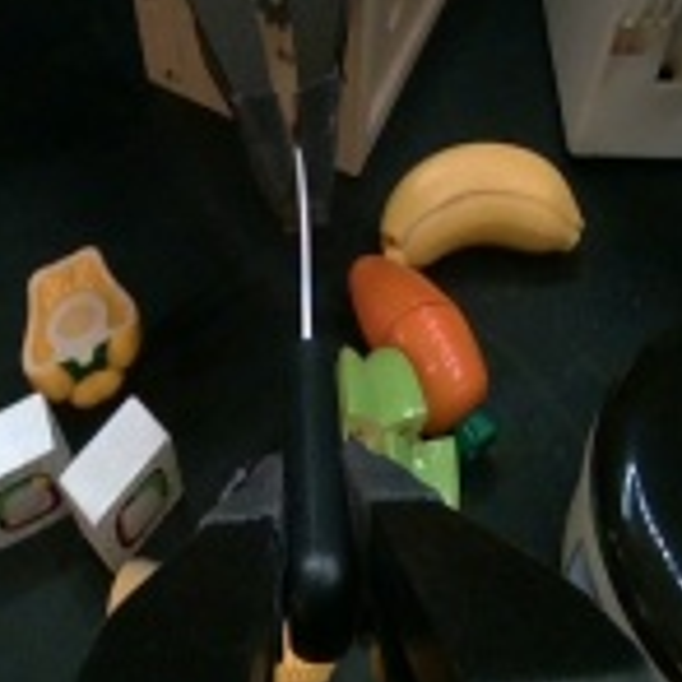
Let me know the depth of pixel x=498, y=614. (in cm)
The depth is 8.5 cm.
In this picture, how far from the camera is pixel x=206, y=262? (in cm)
It's 34.3 cm away.
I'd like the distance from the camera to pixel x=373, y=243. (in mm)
350 mm, roughly.
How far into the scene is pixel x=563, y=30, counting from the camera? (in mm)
397 mm or so.
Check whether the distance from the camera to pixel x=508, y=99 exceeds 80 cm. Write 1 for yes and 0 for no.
0
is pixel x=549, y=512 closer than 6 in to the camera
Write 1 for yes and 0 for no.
0
